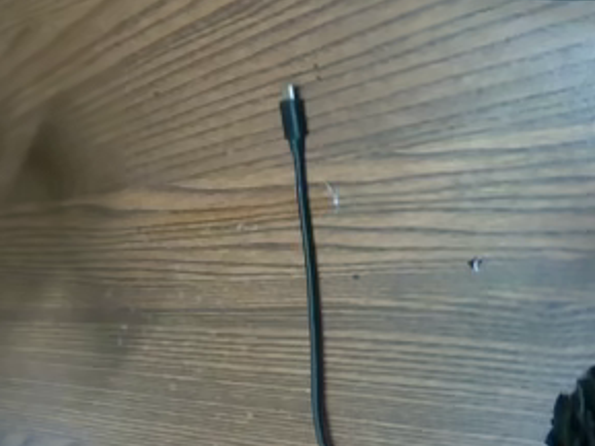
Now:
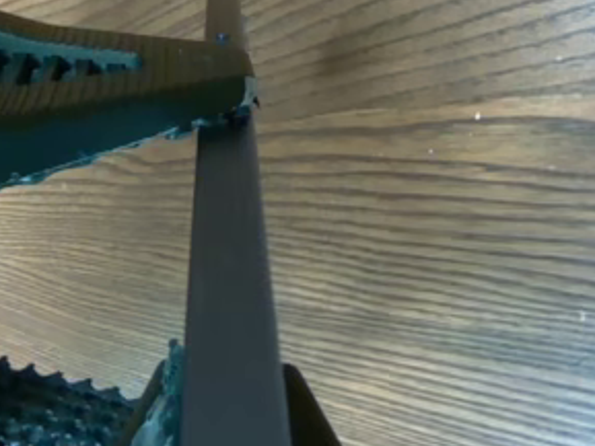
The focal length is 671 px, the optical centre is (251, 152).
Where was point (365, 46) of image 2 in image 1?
[27, 174]
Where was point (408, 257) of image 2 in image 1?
[50, 279]
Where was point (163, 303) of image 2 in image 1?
out of view
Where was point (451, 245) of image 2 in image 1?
[65, 271]
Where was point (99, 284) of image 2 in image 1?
out of view
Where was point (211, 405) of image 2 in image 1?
on the gripper
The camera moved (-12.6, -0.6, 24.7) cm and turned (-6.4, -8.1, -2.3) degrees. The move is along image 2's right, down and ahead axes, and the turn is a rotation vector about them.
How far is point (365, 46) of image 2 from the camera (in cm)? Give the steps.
Match in image 1: (27, 174)
Lens distortion: small
Without the rotation = (27, 174) rotated by (6.4, 8.1, 2.3) degrees = (129, 93)
Disparity in x = 129 - 365 = -236 px
Pixels from centre = 129 - 251 = -122 px
Depth = (focal length * move right - pixels from centre * move ahead) / disparity = (671 * (-12.6) - (-122) * 24.7) / (-236) = (-8454.6 - (-3013.4)) / (-236) = -5441.2 / (-236) = 23.1 cm
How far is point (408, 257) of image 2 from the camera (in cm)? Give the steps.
Match in image 1: (50, 279)
Lens distortion: small
Without the rotation = (50, 279) rotated by (6.4, 8.1, 2.3) degrees = (149, 194)
Disparity in x = 149 - 408 = -259 px
Pixels from centre = 149 - 251 = -102 px
Depth = (focal length * move right - pixels from centre * move ahead) / disparity = (671 * (-12.6) - (-102) * 24.7) / (-259) = (-8454.6 - (-2519.4)) / (-259) = -5935.2 / (-259) = 22.9 cm
